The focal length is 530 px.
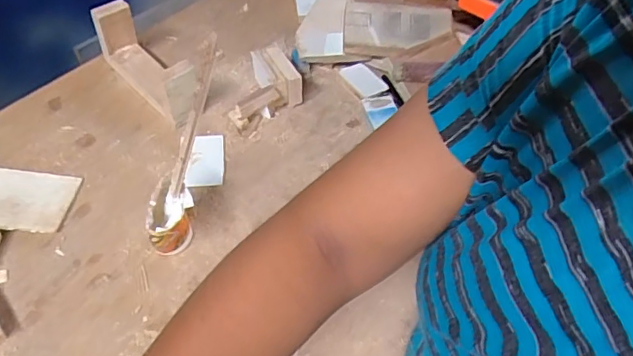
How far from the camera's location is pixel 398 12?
67.1cm

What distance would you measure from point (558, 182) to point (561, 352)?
2.96 inches

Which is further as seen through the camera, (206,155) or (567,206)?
(206,155)

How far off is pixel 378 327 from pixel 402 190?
21.4 cm

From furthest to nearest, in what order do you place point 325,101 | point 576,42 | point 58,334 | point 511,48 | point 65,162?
point 325,101
point 65,162
point 58,334
point 511,48
point 576,42

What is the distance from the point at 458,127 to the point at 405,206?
0.06 meters

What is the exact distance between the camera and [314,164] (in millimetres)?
588

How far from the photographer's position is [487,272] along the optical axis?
0.905 feet

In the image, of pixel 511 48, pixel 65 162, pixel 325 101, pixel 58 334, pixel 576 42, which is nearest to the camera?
pixel 576 42

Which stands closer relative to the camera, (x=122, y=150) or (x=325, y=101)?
(x=122, y=150)

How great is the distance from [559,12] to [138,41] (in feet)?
1.82

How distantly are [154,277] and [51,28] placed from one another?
64.7 centimetres

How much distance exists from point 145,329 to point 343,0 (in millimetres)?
503

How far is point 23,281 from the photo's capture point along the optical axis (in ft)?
1.59

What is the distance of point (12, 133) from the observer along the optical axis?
1.929 feet

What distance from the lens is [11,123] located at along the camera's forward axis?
59.7 centimetres

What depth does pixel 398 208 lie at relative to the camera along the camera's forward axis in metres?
0.31

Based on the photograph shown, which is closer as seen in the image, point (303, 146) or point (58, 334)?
point (58, 334)

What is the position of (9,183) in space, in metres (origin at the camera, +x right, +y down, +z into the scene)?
(-0.314, 0.005, 0.546)

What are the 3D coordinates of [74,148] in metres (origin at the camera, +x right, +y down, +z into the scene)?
(-0.265, -0.032, 0.584)

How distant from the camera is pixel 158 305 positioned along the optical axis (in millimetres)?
480

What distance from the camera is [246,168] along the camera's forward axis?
1.904ft

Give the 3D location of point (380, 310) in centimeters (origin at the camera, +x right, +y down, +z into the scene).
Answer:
(5.8, 12.1, 49.0)
